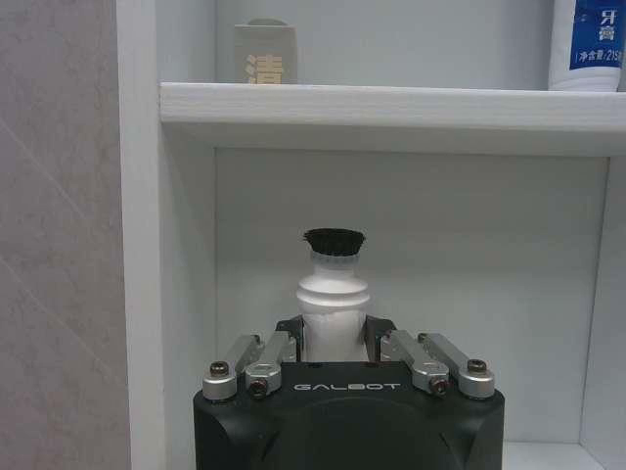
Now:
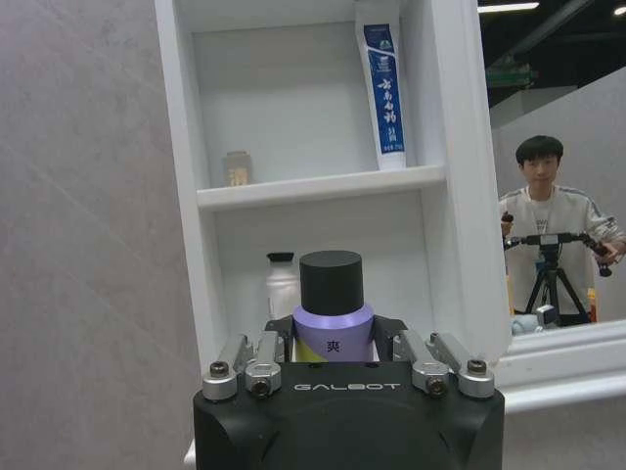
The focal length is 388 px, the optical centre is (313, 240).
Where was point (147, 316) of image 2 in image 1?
[85, 312]
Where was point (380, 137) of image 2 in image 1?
[573, 31]
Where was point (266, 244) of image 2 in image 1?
[301, 218]
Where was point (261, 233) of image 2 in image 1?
[295, 198]
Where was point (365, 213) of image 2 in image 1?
[492, 188]
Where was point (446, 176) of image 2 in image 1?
out of view
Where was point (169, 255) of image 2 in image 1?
hidden
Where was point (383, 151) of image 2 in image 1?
[576, 62]
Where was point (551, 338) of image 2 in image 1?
out of view
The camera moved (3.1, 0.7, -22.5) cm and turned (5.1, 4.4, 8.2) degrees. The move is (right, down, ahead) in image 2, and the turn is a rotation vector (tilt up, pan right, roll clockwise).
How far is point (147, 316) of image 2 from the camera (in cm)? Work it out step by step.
Same point in image 1: (85, 312)
Lens distortion: small
Without the rotation = (85, 312) rotated by (-5.1, -4.4, -8.2) degrees = (53, 390)
Parallax in x = 53 - 147 = -94 px
Pixels from centre = 53 - 313 = -260 px
Depth = (focal length · move right - pixels from centre · move ahead) / parallax = (388 · 3.1 - (-260) · (-22.5)) / (-94) = (1202.8 - 5850) / (-94) = -4647.2 / (-94) = 49.4 cm
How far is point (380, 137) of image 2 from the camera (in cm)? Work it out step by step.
Same point in image 1: (573, 31)
Lens distortion: small
Without the rotation = (573, 31) rotated by (-5.1, -4.4, -8.2) degrees = (495, 52)
Parallax in x = 495 - 380 = 115 px
Pixels from centre = 495 - 313 = 182 px
Depth = (focal length · move right - pixels from centre · move ahead) / parallax = (388 · 3.1 - 182 · (-22.5)) / 115 = (1202.8 - (-4095)) / 115 = 5297.8 / 115 = 46.1 cm
